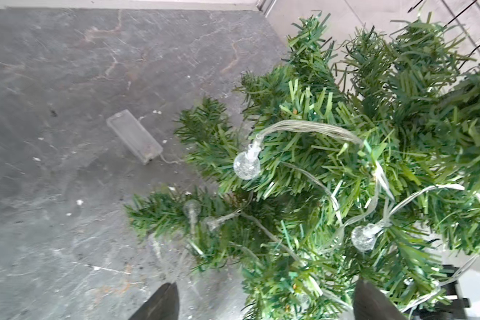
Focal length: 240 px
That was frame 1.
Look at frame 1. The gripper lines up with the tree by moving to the right.
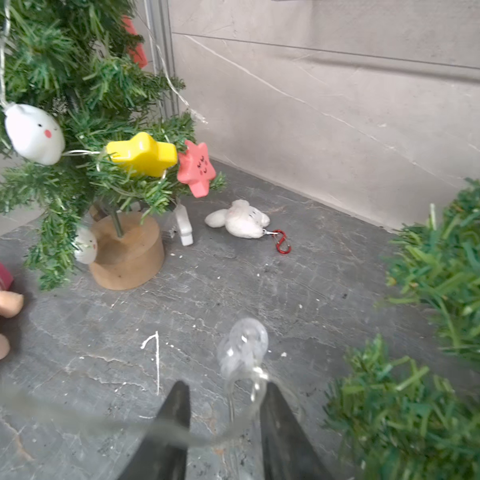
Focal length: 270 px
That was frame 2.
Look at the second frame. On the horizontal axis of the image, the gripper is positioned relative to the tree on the right.
